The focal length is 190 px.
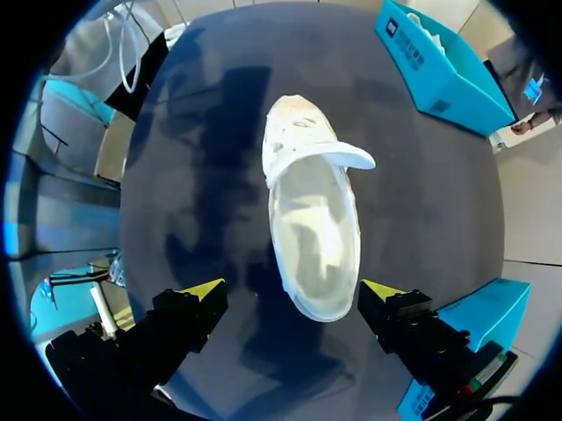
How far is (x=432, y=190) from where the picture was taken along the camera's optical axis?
264 millimetres

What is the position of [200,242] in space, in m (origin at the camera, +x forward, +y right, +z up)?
(0.263, -0.145, -0.042)

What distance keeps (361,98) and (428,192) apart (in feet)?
0.69

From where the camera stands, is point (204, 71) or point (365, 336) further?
point (204, 71)

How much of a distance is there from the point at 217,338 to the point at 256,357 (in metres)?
0.08

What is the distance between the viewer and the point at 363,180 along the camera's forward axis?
0.27 m

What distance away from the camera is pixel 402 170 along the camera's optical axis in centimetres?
26.7

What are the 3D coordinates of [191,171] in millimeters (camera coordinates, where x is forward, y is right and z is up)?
(271, -170, 75)

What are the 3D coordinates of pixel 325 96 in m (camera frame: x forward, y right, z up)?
(0.278, 0.057, 0.212)

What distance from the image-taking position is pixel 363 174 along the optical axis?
26.7 cm

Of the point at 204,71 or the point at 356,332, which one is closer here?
the point at 356,332

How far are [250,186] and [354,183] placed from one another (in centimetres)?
15.6

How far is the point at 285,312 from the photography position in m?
0.26

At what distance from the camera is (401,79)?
0.28 metres

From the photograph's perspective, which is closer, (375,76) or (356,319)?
(356,319)

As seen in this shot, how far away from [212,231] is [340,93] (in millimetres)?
325

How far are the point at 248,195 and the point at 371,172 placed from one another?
19.3cm

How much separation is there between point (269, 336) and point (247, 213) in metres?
0.20

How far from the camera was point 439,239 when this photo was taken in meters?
0.26

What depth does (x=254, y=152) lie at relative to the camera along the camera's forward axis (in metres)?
0.27

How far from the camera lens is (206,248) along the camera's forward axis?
263mm
